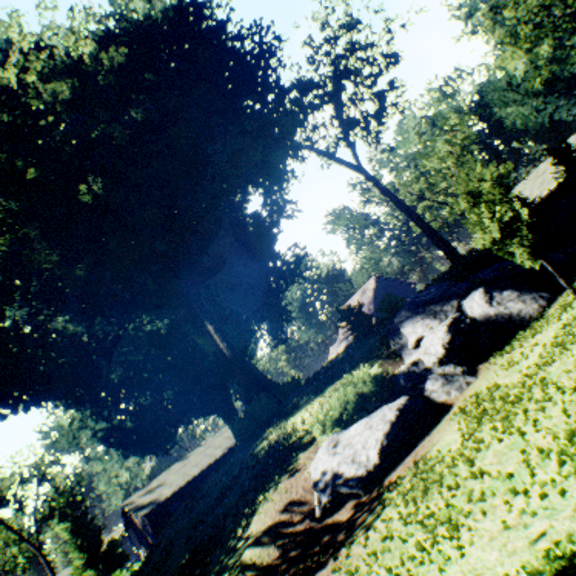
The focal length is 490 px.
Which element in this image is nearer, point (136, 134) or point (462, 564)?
point (462, 564)

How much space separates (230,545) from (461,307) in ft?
36.3

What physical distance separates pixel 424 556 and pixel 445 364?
987 cm

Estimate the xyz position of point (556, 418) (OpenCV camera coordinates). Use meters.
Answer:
(4.23, 1.99, 8.31)

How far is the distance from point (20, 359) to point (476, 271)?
24.8m

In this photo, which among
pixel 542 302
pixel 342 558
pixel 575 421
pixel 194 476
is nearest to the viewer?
pixel 575 421

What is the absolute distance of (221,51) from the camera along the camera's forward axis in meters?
28.2

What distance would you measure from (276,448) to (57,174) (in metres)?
19.1

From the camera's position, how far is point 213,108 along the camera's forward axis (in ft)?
94.9

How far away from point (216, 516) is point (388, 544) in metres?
10.9

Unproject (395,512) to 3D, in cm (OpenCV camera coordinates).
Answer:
(199, 415, 1003)

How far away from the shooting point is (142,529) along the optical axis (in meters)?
51.2

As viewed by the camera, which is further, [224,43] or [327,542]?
[224,43]

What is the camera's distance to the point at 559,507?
5.96 m

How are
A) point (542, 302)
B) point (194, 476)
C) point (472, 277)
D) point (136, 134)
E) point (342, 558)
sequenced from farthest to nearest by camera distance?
point (194, 476) → point (136, 134) → point (472, 277) → point (542, 302) → point (342, 558)

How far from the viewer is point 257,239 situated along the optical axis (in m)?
43.0

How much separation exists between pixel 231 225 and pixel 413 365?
30596mm

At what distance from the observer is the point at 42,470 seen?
58005mm

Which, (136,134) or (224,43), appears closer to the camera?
(136,134)

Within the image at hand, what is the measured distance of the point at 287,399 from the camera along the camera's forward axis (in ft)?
85.6

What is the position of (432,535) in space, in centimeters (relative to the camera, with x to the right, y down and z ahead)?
(208, 354, 782)

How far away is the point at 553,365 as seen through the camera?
10914 millimetres

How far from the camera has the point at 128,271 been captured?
28.6 metres
